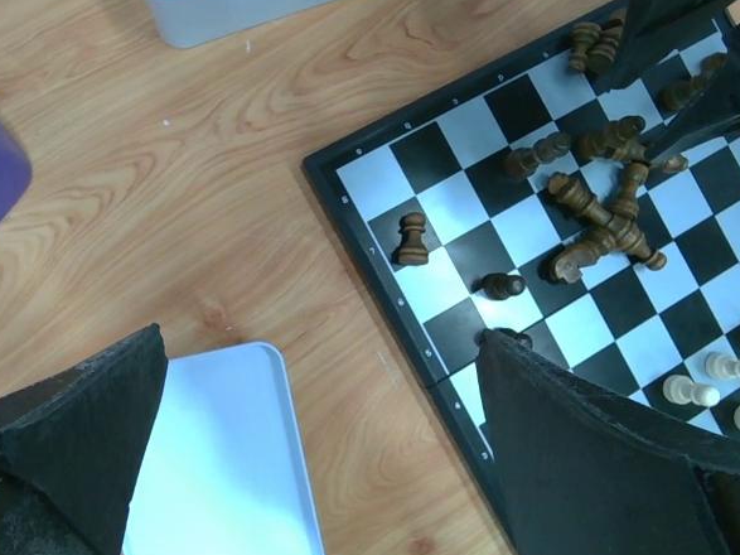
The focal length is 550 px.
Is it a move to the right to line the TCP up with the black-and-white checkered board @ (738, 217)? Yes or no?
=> Yes
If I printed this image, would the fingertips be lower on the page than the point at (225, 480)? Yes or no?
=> No.
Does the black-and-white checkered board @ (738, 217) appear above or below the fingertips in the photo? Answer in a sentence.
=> In the photo, the black-and-white checkered board @ (738, 217) is above the fingertips.
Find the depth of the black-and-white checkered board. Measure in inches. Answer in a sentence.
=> From the lens, the black-and-white checkered board is about 12.8 inches away.
